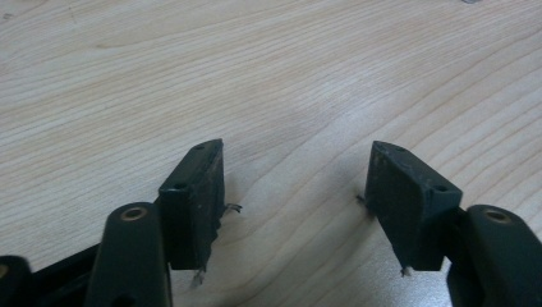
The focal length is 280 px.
**The point at (146, 28) or the point at (41, 250): which one is farther away from the camera? Use a full sentence.**
Depth comparison of the point at (146, 28) and the point at (41, 250): the farther is the point at (146, 28).

**The point at (58, 236) or the point at (437, 224): which one is farther away from the camera? Use a full sentence.**
Depth comparison of the point at (58, 236) and the point at (437, 224): the farther is the point at (58, 236).

**The point at (244, 140) or the point at (379, 211): which one is farther away from the camera? Use a full sentence.**
Depth comparison of the point at (244, 140) and the point at (379, 211): the farther is the point at (244, 140).

**What's the 3D distance the point at (58, 236) to the point at (244, 140)? A rough figure will do. Use a full sentence.**
The segment joining the point at (58, 236) and the point at (244, 140) has a length of 8 centimeters.

**What depth would a depth sensor at the camera report for the point at (341, 141)? A rough figure will do. Use a full sentence.**
The z-distance from the camera to the point at (341, 141) is 12 centimeters.

**In three-dimensional space, how far apart are the point at (341, 141) and the point at (146, 28)? A rough figure will do. Use a full sentence.**
The 3D distance between the point at (341, 141) and the point at (146, 28) comes to 12 centimeters.

